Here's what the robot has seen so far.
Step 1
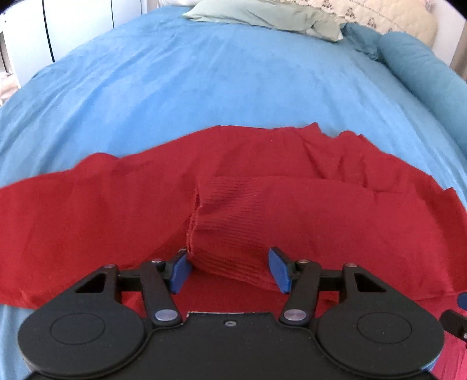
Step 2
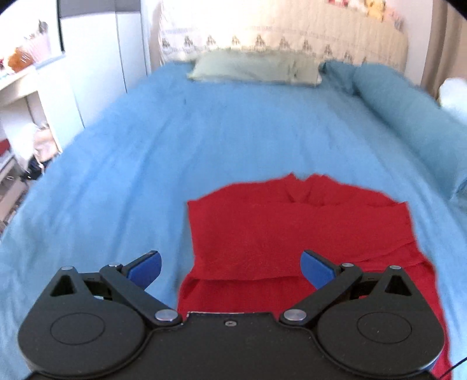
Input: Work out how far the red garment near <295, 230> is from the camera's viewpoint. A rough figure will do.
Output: About 333 mm.
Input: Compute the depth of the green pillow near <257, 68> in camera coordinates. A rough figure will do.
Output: About 908 mm.
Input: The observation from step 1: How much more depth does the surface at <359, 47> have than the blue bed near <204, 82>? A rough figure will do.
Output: About 397 mm.
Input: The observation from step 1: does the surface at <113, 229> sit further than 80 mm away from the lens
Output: Yes.
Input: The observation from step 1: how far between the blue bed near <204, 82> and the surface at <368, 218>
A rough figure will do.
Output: About 289 mm.
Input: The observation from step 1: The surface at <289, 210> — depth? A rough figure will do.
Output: About 161 mm.
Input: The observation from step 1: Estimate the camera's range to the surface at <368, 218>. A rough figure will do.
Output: About 168 mm.
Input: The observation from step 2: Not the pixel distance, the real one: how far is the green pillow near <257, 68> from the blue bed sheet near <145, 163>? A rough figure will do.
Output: About 788 mm.
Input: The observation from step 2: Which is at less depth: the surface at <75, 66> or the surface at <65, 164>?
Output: The surface at <65, 164>.
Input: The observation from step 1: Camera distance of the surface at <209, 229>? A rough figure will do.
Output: About 147 mm.
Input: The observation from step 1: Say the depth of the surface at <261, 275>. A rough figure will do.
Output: About 138 mm.
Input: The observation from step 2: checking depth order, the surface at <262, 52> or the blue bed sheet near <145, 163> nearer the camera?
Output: The blue bed sheet near <145, 163>.
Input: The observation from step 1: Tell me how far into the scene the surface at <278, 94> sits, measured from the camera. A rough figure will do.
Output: About 295 mm.
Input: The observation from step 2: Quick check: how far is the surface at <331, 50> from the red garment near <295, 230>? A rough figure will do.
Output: About 1363 mm.
